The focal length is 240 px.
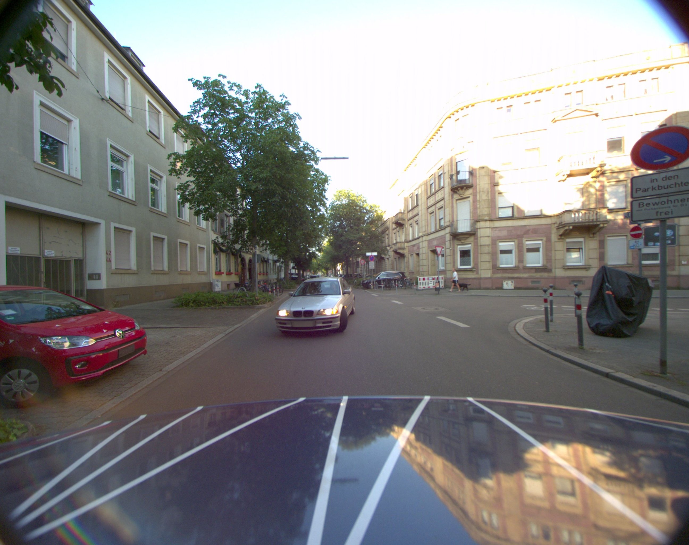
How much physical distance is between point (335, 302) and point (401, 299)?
893 cm

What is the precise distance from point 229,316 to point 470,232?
54.2 feet

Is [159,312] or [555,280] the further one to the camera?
[555,280]

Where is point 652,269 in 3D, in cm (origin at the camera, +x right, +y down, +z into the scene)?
(1926, -37, 1521)

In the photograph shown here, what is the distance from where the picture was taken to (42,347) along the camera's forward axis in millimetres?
3034

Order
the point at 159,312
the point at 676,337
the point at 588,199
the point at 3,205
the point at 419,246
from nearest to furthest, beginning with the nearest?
the point at 676,337 → the point at 3,205 → the point at 159,312 → the point at 588,199 → the point at 419,246

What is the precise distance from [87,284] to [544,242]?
25.6 metres

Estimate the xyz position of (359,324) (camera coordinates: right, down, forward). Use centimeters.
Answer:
(43, 157, 772)

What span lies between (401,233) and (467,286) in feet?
48.9

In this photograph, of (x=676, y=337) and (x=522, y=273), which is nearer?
(x=676, y=337)

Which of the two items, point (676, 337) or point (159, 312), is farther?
point (159, 312)

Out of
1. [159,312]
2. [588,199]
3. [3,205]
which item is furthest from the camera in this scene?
[588,199]

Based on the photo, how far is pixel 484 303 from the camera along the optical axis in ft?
38.9

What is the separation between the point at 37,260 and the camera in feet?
27.8

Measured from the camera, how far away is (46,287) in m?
8.74

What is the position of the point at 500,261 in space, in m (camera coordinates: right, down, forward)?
(11.33, -1.00, 17.69)

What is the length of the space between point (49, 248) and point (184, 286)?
760 cm

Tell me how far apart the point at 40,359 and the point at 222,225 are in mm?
21996

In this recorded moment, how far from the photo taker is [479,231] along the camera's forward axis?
17.8 metres

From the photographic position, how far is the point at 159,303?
44.3ft

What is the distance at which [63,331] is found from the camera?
137 inches

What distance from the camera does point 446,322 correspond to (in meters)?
7.82

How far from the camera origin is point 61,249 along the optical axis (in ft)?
30.4
